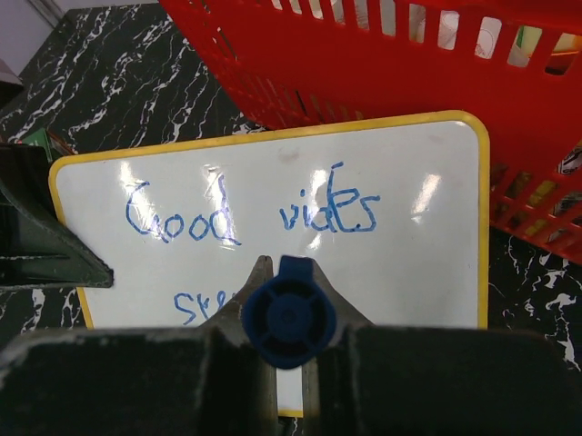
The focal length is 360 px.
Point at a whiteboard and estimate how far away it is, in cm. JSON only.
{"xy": [378, 199], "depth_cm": 21.8}
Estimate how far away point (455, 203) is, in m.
0.21
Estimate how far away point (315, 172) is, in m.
0.22
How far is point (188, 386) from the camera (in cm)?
3.7
